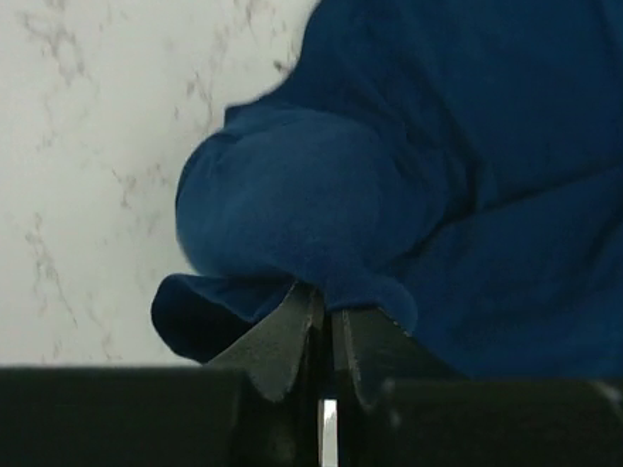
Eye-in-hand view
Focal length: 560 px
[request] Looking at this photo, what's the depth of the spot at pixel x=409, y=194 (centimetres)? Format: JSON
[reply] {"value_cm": 34.8}
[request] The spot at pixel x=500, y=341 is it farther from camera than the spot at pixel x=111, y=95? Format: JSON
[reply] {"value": false}
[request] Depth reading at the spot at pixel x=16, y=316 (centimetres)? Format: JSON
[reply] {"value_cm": 42.3}
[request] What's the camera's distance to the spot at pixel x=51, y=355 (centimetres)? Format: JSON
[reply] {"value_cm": 41.5}
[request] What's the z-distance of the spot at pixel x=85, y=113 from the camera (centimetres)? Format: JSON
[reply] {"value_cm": 42.6}
